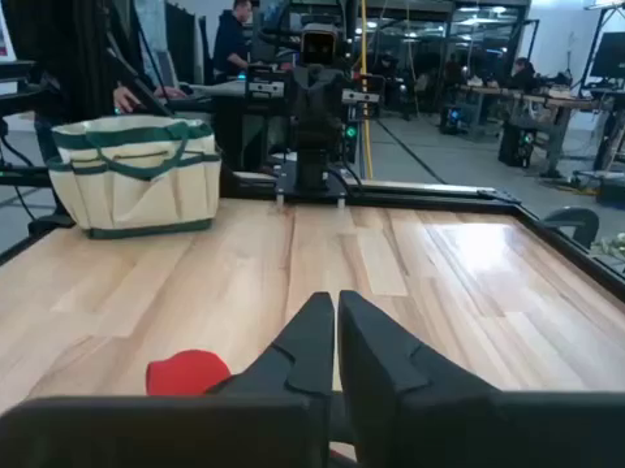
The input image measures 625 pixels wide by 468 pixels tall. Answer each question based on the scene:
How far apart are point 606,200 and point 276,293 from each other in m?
4.482

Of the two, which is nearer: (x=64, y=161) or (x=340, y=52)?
(x=64, y=161)

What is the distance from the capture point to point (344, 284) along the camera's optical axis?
0.488 metres

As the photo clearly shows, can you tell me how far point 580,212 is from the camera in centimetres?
66.8

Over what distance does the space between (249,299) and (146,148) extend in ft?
0.742

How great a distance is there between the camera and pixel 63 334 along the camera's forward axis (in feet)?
1.185

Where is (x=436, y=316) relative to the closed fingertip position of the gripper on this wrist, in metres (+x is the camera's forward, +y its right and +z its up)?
(0.333, 0.122, -0.066)

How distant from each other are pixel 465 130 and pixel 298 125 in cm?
627.1

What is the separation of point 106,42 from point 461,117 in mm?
6377

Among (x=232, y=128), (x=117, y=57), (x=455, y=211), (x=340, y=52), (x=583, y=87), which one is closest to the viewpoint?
(x=340, y=52)

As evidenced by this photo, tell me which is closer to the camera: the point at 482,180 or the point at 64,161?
the point at 64,161

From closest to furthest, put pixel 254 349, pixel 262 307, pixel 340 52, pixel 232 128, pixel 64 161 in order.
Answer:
pixel 254 349 < pixel 262 307 < pixel 64 161 < pixel 340 52 < pixel 232 128

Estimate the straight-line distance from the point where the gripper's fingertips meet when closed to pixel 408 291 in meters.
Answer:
0.391

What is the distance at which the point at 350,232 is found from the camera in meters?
0.641

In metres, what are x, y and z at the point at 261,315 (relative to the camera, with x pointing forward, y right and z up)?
(0.418, -0.051, -0.081)

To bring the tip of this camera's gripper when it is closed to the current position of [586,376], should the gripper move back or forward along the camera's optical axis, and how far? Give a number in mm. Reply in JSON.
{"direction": "forward", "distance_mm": 262}

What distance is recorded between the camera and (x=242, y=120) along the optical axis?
1.188m

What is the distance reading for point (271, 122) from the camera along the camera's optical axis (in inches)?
53.26

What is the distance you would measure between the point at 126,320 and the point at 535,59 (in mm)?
6270

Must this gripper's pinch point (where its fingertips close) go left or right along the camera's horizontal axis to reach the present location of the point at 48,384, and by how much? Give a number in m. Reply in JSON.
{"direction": "left", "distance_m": 0.205}

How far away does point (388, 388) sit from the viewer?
66 millimetres

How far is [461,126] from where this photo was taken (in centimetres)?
637.0

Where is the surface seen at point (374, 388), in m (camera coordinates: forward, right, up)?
(0.074, 0.011, -0.027)

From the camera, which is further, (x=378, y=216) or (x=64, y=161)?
(x=378, y=216)

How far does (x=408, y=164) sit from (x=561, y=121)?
1819 millimetres

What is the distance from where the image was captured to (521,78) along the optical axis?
542.8cm

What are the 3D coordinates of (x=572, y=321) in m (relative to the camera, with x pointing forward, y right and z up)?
(0.453, 0.274, -0.093)
